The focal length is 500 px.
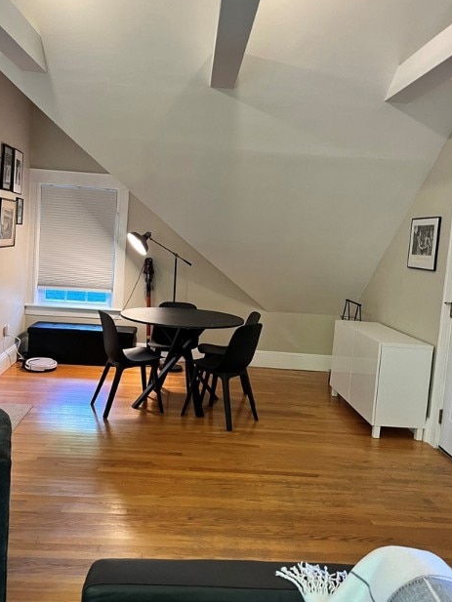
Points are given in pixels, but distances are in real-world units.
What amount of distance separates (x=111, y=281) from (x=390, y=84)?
3.58 meters

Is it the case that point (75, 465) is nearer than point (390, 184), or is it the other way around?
point (75, 465)

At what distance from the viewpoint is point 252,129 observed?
370 centimetres

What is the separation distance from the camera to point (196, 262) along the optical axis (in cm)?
564

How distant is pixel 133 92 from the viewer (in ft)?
11.5

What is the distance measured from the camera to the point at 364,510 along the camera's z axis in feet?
9.26

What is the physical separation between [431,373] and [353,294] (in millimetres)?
1658

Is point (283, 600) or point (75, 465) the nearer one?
point (283, 600)

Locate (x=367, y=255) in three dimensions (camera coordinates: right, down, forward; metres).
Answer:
(1.36, -0.44, 4.84)

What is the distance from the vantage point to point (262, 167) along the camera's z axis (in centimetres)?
400

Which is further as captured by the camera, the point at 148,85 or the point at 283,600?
the point at 148,85

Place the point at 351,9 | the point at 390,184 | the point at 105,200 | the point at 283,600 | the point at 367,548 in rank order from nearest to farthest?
the point at 283,600
the point at 367,548
the point at 351,9
the point at 390,184
the point at 105,200

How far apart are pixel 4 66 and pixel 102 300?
291 cm

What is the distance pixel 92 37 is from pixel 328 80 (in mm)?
1597

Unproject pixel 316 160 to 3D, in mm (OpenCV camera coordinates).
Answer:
(713, -1107, 3918)

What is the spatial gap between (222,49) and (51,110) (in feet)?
4.95

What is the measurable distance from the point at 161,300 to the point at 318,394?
6.67 ft

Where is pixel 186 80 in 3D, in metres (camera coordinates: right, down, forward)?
(-0.27, -1.52, 3.38)

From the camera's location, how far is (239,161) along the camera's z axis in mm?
3958

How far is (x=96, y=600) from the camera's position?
3.89 ft

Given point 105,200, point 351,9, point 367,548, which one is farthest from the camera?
point 105,200

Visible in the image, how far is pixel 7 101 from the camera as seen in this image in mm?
4524

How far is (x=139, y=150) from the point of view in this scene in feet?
12.9
